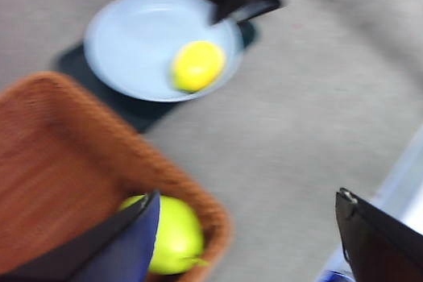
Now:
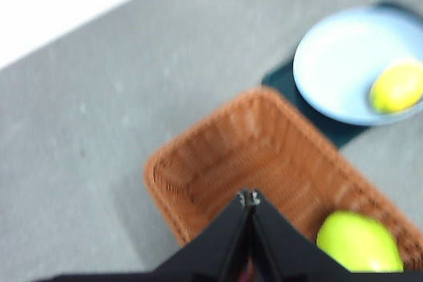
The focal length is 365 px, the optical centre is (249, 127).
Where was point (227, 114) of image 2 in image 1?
[6, 101]
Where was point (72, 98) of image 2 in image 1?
out of view
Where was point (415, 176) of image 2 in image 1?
[220, 148]
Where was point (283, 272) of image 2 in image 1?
on the gripper
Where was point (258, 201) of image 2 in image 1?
on the gripper
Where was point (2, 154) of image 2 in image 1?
out of view
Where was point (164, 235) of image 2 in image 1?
out of view
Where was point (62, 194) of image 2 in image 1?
out of view
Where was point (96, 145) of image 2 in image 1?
out of view
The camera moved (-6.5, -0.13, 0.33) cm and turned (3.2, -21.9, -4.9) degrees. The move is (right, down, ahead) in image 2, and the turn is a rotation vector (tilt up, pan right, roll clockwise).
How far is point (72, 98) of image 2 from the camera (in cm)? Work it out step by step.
Match in image 1: out of view, so can't triangulate
Depth by eye ~ 61.5 cm
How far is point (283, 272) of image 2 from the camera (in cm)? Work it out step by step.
Match in image 1: it moves with the camera, so can't triangulate
Depth by eye ~ 7.8 cm
